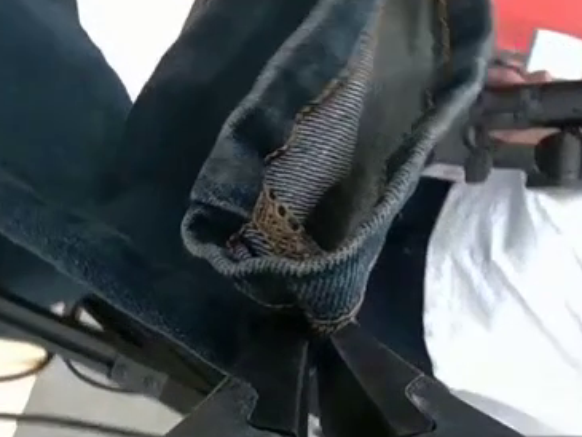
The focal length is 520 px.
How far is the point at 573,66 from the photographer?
1.412 m

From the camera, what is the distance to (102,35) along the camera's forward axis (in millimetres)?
457

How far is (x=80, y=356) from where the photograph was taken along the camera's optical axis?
12.86 inches

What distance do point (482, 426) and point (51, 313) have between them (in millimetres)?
336

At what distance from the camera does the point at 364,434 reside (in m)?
0.068

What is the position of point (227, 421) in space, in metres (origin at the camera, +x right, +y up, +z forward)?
(-0.008, -0.024, 0.061)

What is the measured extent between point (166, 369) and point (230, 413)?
0.924ft

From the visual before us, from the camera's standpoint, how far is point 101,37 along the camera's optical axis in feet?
1.498

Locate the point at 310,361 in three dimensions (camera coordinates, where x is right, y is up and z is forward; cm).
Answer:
(0.3, -2.5, 8.8)

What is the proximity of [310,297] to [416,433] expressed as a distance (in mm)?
43

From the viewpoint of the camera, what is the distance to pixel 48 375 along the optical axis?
52.0 cm

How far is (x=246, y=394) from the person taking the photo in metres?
0.067

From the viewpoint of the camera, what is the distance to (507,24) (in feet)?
8.352

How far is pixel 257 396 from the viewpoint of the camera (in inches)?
2.64

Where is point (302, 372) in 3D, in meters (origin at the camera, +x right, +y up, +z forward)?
(0.002, -0.023, 0.076)
